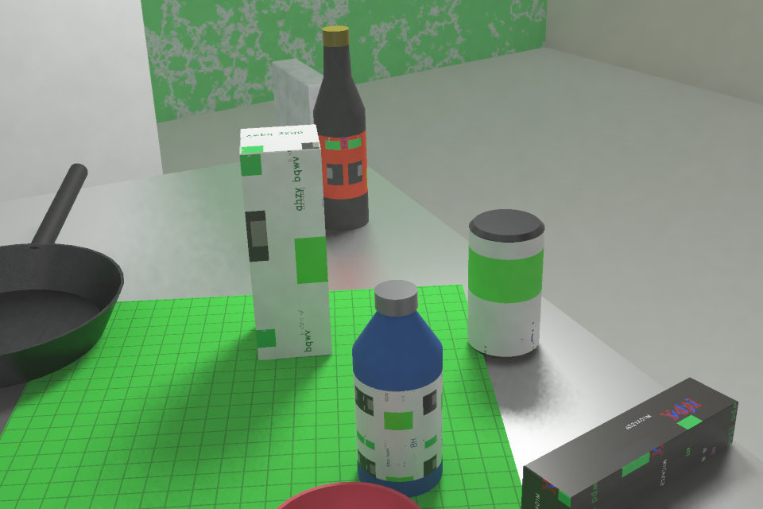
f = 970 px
camera to the box at 633,451 distance pls
Give it in centimetres. A rough figure will do. Answer in a sentence.
The camera depth at the box at 633,451 is 68 cm.
camera to pixel 502,184 distance pls
Give it in centimetres. A rough figure will do. Answer in a sentence.
The camera depth at pixel 502,184 is 328 cm.
camera to the can at 505,282 distance pls
Give it in centimetres. A rough figure will do. Answer in a sentence.
The camera depth at the can at 505,282 is 84 cm.
camera to the bottle at 342,136 distance pls
Give it in centimetres. A rough figure will do. Answer in a sentence.
The camera depth at the bottle at 342,136 is 110 cm.
camera to pixel 395,94 distance pls
Give it in centimetres. A rough figure will do. Answer in a sentence.
The camera depth at pixel 395,94 is 431 cm.
